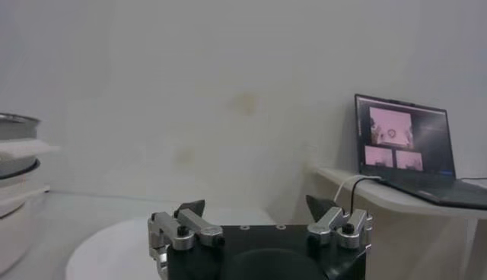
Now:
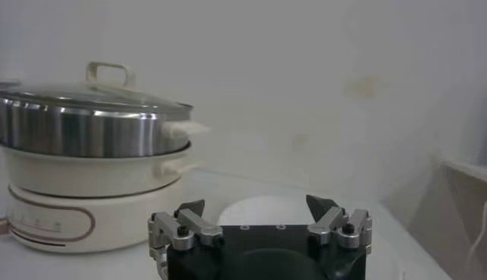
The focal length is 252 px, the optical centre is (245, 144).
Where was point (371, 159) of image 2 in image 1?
[253, 170]
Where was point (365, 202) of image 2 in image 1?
[252, 211]
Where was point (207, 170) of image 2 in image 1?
[79, 193]
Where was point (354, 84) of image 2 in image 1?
[235, 100]
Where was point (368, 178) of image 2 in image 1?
[251, 188]
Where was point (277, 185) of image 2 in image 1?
[163, 203]
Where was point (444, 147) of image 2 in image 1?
[311, 157]
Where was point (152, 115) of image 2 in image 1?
out of view
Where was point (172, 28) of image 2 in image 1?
[28, 25]
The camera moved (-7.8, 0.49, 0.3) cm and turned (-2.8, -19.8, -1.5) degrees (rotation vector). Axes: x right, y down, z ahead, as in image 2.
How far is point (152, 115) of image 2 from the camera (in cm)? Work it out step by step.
In image 1: out of view, so can't triangulate
Depth ≈ 36.5 cm
